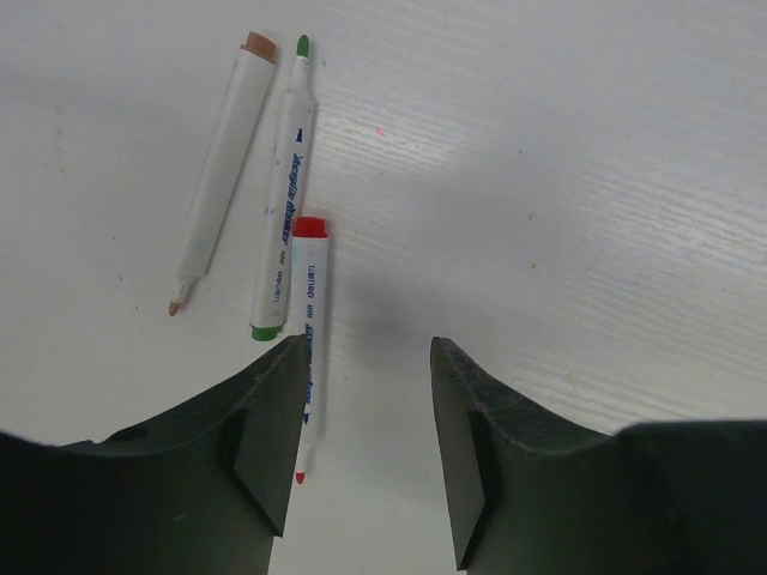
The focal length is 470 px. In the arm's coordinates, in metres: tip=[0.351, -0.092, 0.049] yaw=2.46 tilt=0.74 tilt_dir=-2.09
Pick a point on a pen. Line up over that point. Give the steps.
Pen: at (248, 80)
Going straight down, the gripper lands at: (384, 322)
Gap right in the picture ≈ -0.046 m
Gap up in the picture ≈ 0.089 m
Picture right, in the arm's axes = (cos(yaw), sin(yaw)) = (cos(2.46), sin(2.46)) = (-0.777, 0.630)
Picture up, in the arm's axes = (-sin(yaw), cos(yaw)) = (-0.630, -0.777)
Move = gap right × picture right + gap up × picture up = -0.046 × (-0.777, 0.630) + 0.089 × (-0.630, -0.777) = (-0.020, -0.098) m
Goal = tip + move = (0.351, -0.092) + (-0.020, -0.098) = (0.331, -0.190) m
Length of the move = √((-0.020)² + (-0.098)²) = 0.100 m
Lined up already (within 0.02 m)? 0.100 ≥ 0.02, so no
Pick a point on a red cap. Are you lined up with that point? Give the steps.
Red cap: at (307, 227)
Going straight down, the gripper lands at: (384, 322)
Gap right in the picture ≈ -0.027 m
Gap up in the picture ≈ 0.037 m
Picture right, in the arm's axes = (cos(yaw), sin(yaw)) = (cos(2.46), sin(2.46)) = (-0.777, 0.630)
Picture up, in the arm's axes = (-sin(yaw), cos(yaw)) = (-0.630, -0.777)
Move = gap right × picture right + gap up × picture up = -0.027 × (-0.777, 0.630) + 0.037 × (-0.630, -0.777) = (-0.002, -0.046) m
Goal = tip + move = (0.351, -0.092) + (-0.002, -0.046) = (0.349, -0.138) m
Length of the move = √((-0.002)² + (-0.046)²) = 0.046 m
Lined up (within 0.02 m)? 0.046 ≥ 0.02, so no
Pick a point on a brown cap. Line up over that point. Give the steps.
Brown cap: at (259, 44)
Going straight down, the gripper lands at: (384, 322)
Gap right in the picture ≈ -0.042 m
Gap up in the picture ≈ 0.101 m
Picture right, in the arm's axes = (cos(yaw), sin(yaw)) = (cos(2.46), sin(2.46)) = (-0.777, 0.630)
Picture up, in the arm's axes = (-sin(yaw), cos(yaw)) = (-0.630, -0.777)
Move = gap right × picture right + gap up × picture up = -0.042 × (-0.777, 0.630) + 0.101 × (-0.630, -0.777) = (-0.031, -0.105) m
Goal = tip + move = (0.351, -0.092) + (-0.031, -0.105) = (0.320, -0.197) m
Length of the move = √((-0.031)² + (-0.105)²) = 0.109 m
Lined up already (within 0.02 m)? 0.109 ≥ 0.02, so no
